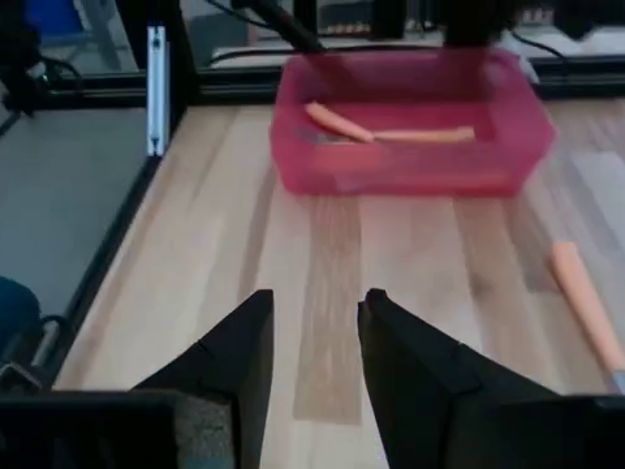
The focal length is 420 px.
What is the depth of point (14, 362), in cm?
29.2
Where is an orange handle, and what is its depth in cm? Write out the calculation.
Pixel: (567, 262)
Edges: (557, 243), (616, 371)
Span in the image = √((616 - 557)² + (371 - 243)²) = 141 px
Actual span ≈ 10.8 cm
Distance from the camera = focal length × actual span / span in the image = 420 × 10.8 / 141 = 32.2 cm
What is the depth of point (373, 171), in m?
0.404
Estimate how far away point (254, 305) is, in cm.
9.4
